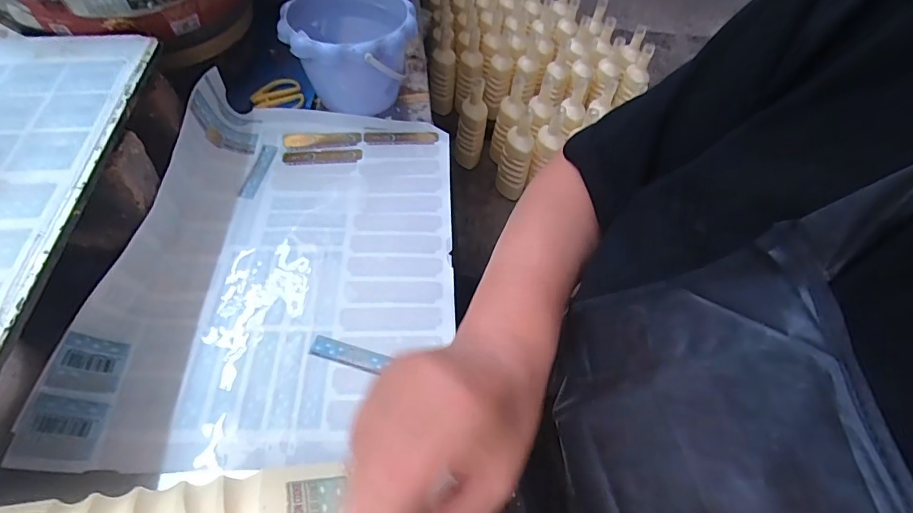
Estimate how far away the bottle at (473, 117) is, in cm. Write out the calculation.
Opposite edges: (479, 76), (466, 169)
Actual span ~ 26.4 cm
Span in pixels = sqrt((479 - 466)**2 + (169 - 76)**2) = 94 px
Focal length ~ 450 px
Depth = focal length * actual span / span in pixels = 450 * 26.4 / 94 = 126.4 cm
